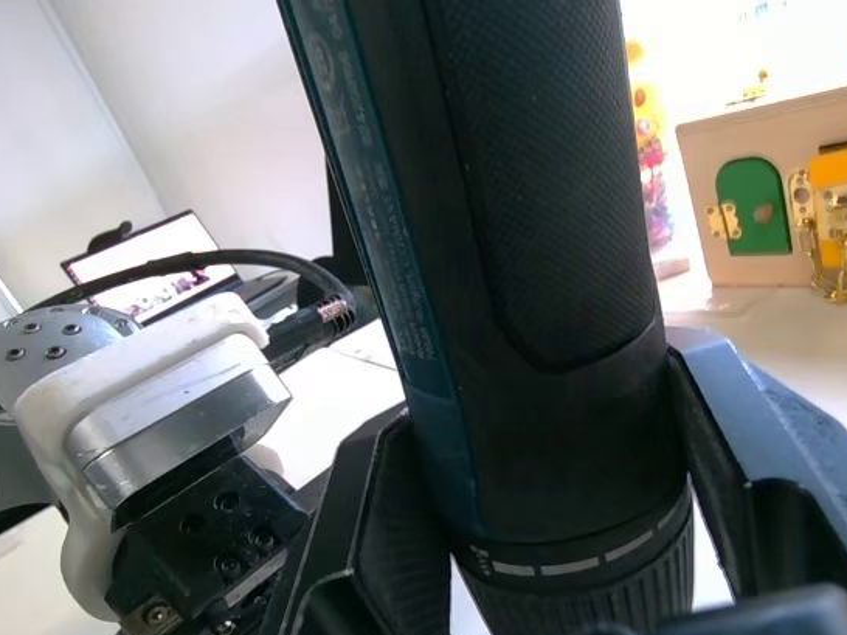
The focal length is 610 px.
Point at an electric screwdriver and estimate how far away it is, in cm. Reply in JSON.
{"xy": [477, 131], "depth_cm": 5.9}
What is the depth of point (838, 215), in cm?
36.9
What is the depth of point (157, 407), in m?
0.12
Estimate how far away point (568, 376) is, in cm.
6.9
